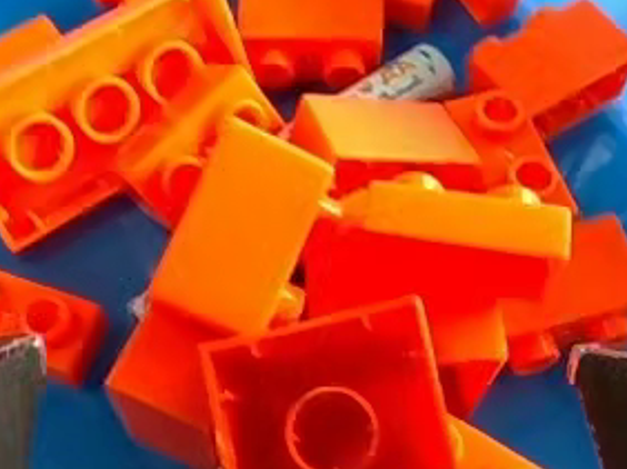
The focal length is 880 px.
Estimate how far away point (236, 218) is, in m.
0.137
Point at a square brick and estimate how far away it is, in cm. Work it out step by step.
Position in the image: (327, 427)
Edges: (217, 453), (447, 411)
Size in the image = √((447 − 217)² + (453 − 411)²) = 234 px
True size ≈ 3.3 cm
Depth = focal length × true size ÷ size in the image = 880 × 3.3 ÷ 234 = 12.4 cm
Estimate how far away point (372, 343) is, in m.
0.126
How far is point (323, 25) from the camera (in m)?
0.185
